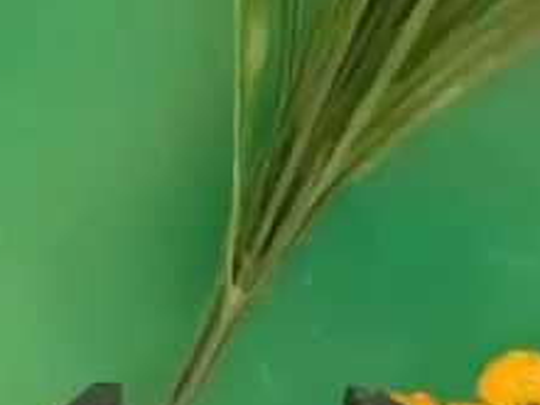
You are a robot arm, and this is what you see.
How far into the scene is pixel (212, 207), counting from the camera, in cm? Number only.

18.5

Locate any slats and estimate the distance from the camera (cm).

No slats in this image.

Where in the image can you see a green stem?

(217, 312)

